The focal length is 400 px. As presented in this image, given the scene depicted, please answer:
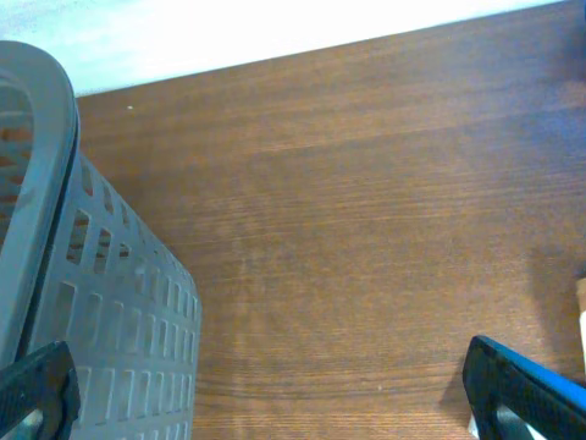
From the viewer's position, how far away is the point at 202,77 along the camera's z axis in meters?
0.552

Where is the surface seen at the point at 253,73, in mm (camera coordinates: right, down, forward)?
(-54, -198, 535)

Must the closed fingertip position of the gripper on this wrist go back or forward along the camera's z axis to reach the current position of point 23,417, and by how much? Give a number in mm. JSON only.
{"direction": "back", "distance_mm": 18}

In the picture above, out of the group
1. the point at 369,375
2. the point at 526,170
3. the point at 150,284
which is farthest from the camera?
the point at 526,170

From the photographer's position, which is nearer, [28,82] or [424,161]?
[28,82]

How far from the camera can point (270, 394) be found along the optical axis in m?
0.372

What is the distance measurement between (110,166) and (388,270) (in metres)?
0.383

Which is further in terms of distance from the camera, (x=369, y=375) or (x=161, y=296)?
(x=369, y=375)

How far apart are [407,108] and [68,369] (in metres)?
0.450

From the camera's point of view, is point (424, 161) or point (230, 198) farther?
point (230, 198)

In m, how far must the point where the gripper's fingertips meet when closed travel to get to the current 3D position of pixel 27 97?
0.167

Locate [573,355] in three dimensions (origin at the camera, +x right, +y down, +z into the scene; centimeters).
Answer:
(23.4, 11.3, 34.0)

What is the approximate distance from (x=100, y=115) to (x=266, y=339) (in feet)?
1.341

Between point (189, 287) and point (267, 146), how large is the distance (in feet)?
0.652

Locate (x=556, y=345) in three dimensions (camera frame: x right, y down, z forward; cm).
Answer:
(22.3, 10.6, 34.5)

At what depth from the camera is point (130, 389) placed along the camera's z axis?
0.789 feet

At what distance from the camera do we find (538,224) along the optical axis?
38.8 cm

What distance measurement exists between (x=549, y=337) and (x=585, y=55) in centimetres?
31.6

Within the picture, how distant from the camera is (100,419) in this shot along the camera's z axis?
8.02 inches

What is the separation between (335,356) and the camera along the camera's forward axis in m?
0.375

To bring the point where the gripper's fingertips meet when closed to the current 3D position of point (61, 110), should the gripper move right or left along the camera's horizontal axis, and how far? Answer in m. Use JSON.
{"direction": "left", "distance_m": 0.093}

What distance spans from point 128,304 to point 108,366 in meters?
0.040

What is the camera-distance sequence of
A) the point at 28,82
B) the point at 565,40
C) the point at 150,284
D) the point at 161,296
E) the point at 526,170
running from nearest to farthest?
the point at 28,82 → the point at 150,284 → the point at 161,296 → the point at 526,170 → the point at 565,40

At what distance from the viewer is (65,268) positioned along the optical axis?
17.5 cm

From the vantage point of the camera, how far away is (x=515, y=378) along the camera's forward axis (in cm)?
7.6

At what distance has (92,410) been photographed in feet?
0.645

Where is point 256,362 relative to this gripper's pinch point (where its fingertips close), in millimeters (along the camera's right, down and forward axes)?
(-30, 105, 291)
